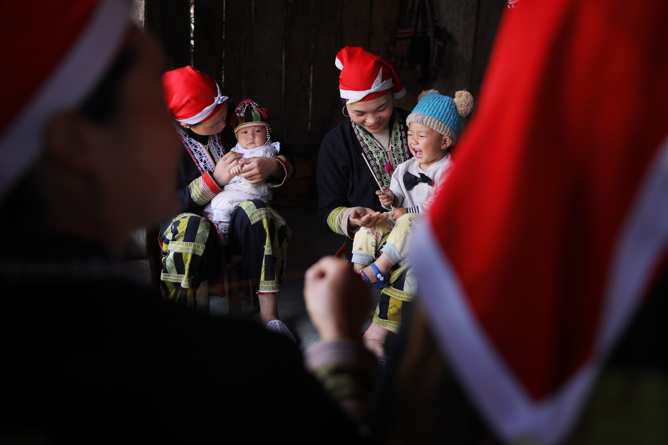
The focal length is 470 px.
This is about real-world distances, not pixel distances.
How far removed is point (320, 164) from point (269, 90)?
3.13m

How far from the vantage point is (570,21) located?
48 cm

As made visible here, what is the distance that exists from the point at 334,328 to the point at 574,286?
0.45m

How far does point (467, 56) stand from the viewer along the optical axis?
5109mm

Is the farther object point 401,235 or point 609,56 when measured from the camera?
point 401,235

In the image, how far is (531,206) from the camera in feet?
1.62

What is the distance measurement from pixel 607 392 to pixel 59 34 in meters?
0.77

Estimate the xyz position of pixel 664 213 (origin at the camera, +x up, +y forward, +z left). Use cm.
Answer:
(1, 45, -32)

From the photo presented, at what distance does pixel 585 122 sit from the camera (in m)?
0.49

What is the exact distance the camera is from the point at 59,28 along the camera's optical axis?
1.80ft

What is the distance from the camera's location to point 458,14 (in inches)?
199

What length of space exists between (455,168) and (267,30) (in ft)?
17.4

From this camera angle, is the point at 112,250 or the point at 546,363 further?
the point at 112,250

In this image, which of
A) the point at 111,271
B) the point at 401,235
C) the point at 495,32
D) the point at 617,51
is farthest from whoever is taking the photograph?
the point at 495,32

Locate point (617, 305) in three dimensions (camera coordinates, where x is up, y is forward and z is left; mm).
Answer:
(-86, 479, -291)

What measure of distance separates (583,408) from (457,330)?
183 millimetres

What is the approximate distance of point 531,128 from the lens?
481 mm

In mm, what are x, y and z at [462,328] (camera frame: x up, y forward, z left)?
(-115, 504, -139)

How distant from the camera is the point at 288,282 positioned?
3180 mm

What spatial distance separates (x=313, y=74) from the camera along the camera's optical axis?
5.59m

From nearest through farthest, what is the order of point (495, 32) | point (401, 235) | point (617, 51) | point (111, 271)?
point (617, 51) < point (111, 271) < point (401, 235) < point (495, 32)

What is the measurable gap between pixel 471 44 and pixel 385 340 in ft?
13.0
